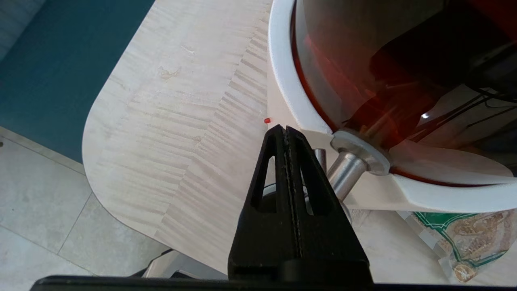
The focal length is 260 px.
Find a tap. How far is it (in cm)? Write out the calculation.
Position in the image: (347, 173)
Endpoints: (335, 131), (361, 174)
Apparent size = sqrt((361 - 335)^2 + (174 - 131)^2) = 50 px
Physical size: about 2.5 cm
Depth = focal length * physical size / apparent size = 260 * 2.5 / 50 = 13.0 cm
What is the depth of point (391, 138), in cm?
11.5
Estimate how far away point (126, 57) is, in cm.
41.7
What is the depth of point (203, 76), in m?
0.402
